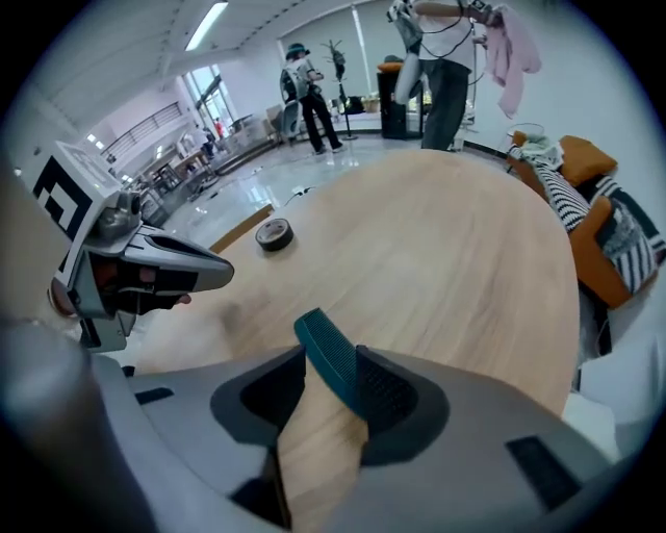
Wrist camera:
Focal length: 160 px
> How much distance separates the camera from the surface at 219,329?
16.1 cm
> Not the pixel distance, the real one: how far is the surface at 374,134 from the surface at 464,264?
327.8 cm
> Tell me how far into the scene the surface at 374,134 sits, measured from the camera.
225.6 cm
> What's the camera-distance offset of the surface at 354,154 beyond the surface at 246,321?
150.0 cm
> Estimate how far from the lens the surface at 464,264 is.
14.6 cm
